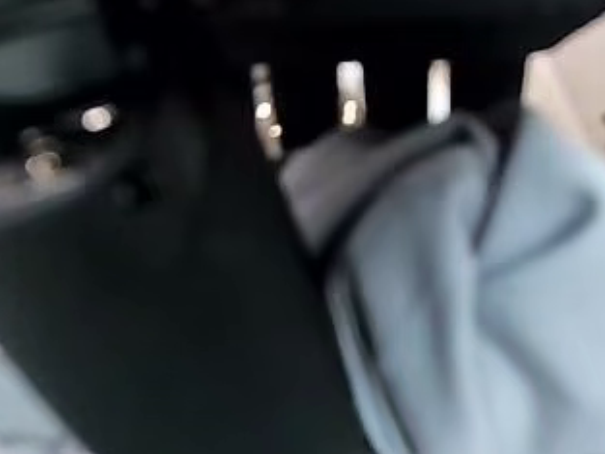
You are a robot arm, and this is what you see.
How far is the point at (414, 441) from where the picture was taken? about 9.4 centimeters
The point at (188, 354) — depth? about 8.2 centimeters
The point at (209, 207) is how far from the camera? about 7.4 centimeters
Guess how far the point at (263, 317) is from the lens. about 8.2 centimeters
